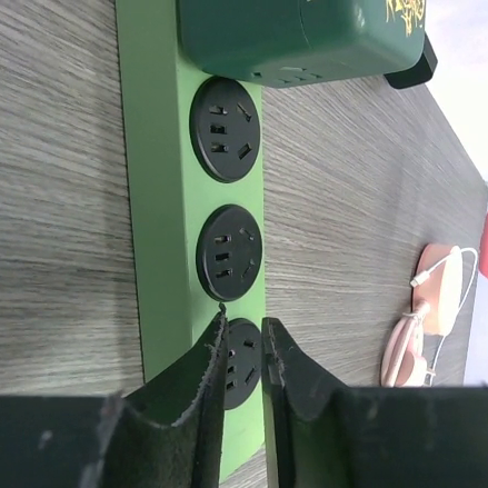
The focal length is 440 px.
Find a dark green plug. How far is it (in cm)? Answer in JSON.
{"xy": [300, 39], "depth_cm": 11.1}
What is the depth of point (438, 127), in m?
0.478
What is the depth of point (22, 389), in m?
0.136
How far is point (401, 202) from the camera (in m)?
0.402
